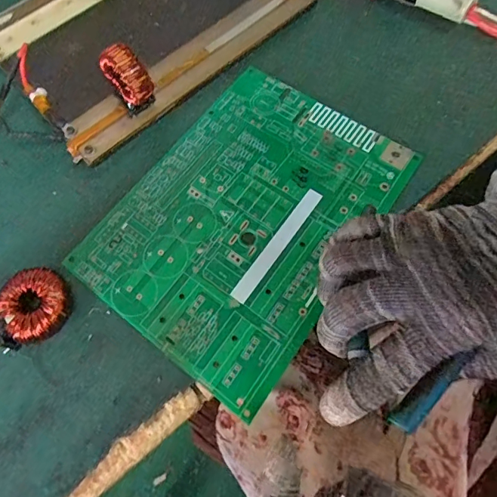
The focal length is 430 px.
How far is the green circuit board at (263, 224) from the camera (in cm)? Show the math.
Edges: (327, 106), (159, 351)
True span: about 24.8 cm
Span in the image = sqrt((327 - 159)^2 + (351 - 106)^2) = 297 px
Distance from the camera = focal length * true span / span in the image = 430 * 24.8 / 297 = 35.9 cm
